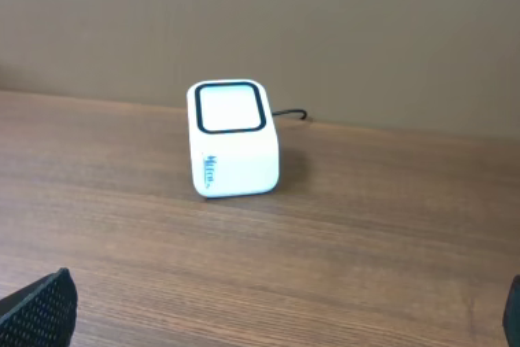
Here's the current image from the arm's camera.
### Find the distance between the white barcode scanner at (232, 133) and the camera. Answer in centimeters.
About 46.4 centimetres.

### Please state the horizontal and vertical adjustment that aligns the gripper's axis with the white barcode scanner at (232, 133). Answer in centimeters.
6.3 centimetres to the left; 12.2 centimetres down.

